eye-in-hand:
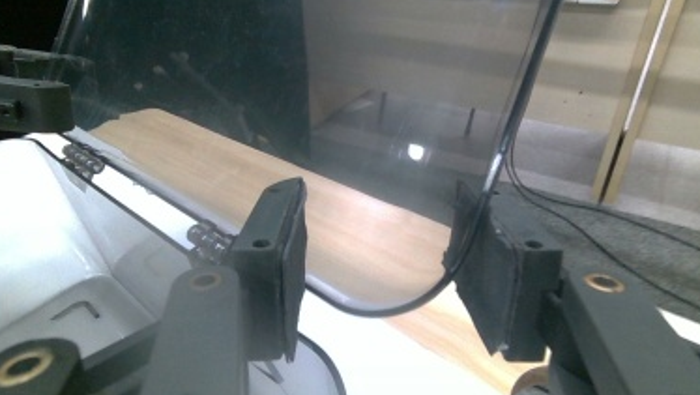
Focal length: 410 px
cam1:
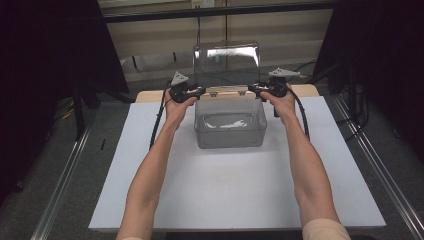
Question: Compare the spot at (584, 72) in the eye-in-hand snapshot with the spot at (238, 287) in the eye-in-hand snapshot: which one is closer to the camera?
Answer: the spot at (238, 287) in the eye-in-hand snapshot

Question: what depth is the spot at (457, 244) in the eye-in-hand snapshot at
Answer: approximately 9.0cm

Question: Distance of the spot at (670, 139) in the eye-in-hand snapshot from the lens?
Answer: approximately 105.7cm

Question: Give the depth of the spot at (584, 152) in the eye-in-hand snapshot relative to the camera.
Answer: approximately 147.1cm

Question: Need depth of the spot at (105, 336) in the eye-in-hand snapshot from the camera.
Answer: approximately 21.8cm

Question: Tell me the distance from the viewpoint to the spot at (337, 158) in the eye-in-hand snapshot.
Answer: approximately 11.9cm

